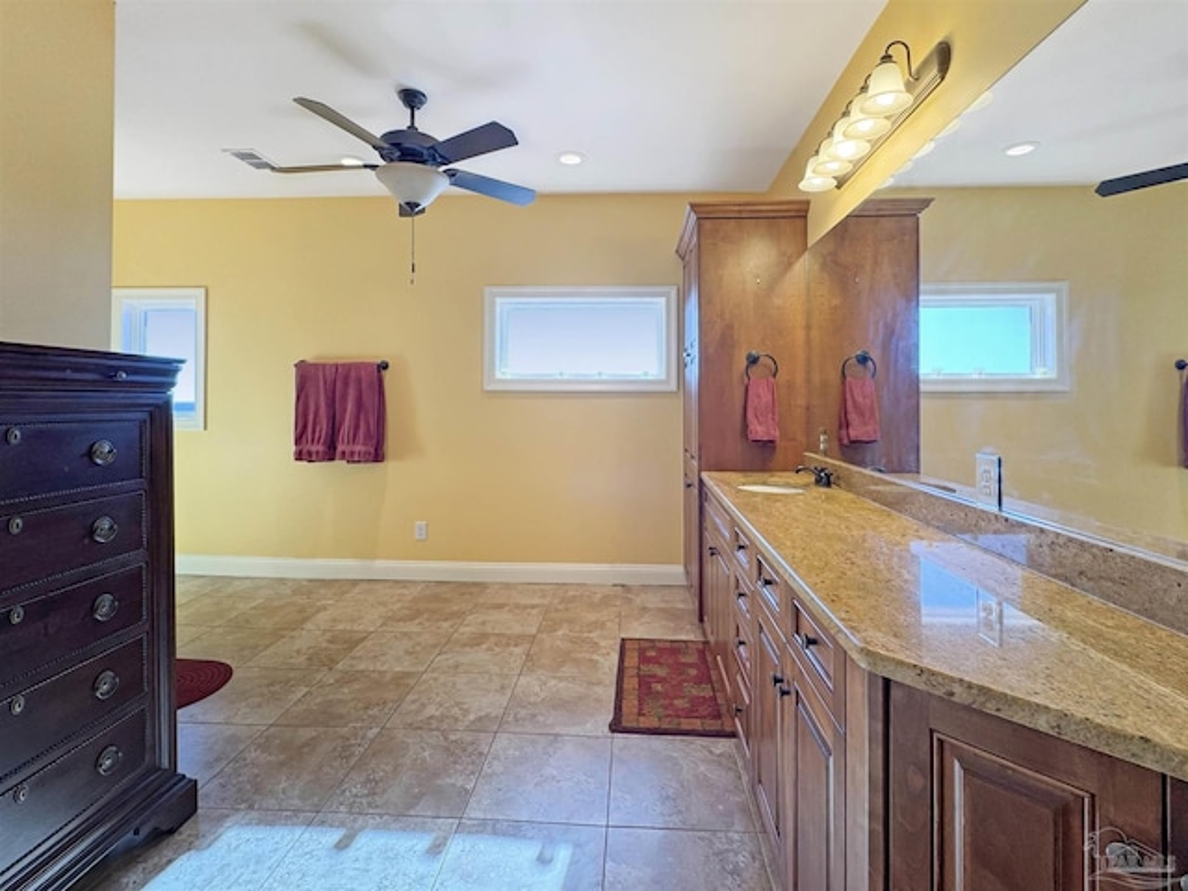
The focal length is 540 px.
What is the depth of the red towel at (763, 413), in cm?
275.2
